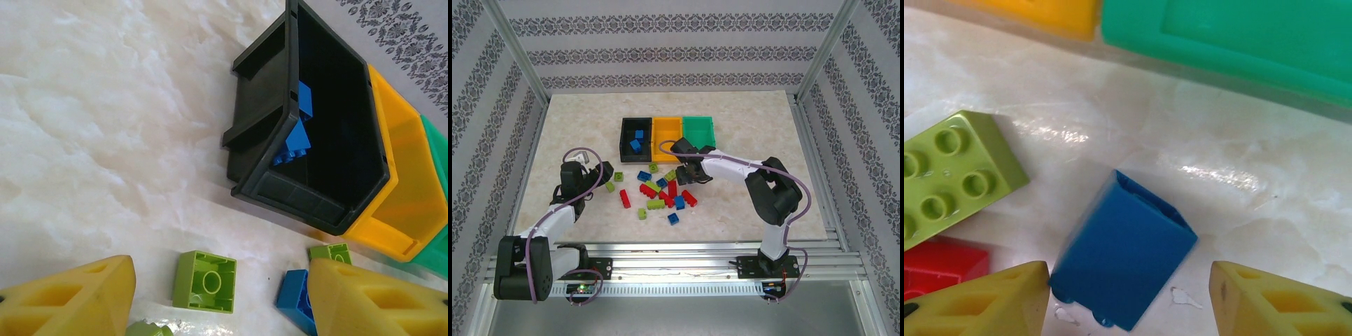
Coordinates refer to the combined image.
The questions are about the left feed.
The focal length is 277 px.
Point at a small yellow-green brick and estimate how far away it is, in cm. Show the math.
Position in the image: (204, 281)
Opposite edges: (174, 277), (235, 284)
Size in pixels = sqrt((235 - 174)^2 + (284 - 277)^2) = 61 px
Actual size: about 3.8 cm
Distance from the camera = focal length * actual size / size in pixels = 277 * 3.8 / 61 = 17.3 cm
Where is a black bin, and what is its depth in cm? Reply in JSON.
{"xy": [280, 189], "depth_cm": 20.4}
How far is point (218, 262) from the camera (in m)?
0.18
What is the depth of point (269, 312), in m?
0.21
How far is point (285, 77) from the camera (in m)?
0.19
